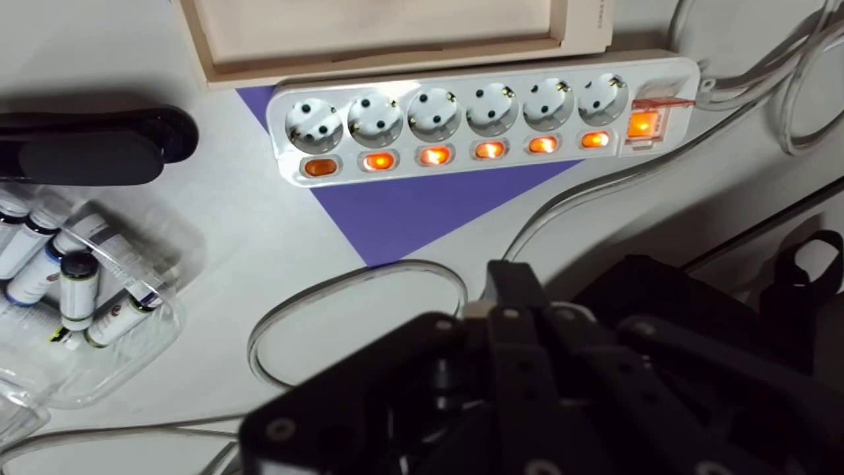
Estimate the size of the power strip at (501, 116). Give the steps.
Real size ≈ 30.6 cm
Endpoints: (271, 137), (692, 99)
Size in pixels = √((692 - 271)² + (137 - 99)²) = 423 px
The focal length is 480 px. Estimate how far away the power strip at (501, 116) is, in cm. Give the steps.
Distance = focal length · real size / size in pixels = 480 · 30.6 / 423 = 34.7 cm
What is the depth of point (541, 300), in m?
0.139
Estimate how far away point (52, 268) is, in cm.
36.9
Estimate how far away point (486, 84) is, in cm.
33.4
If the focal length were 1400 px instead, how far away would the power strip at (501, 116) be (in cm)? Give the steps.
Distance = focal length · real size / size in pixels = 1400 · 30.6 / 423 = 101.3 cm
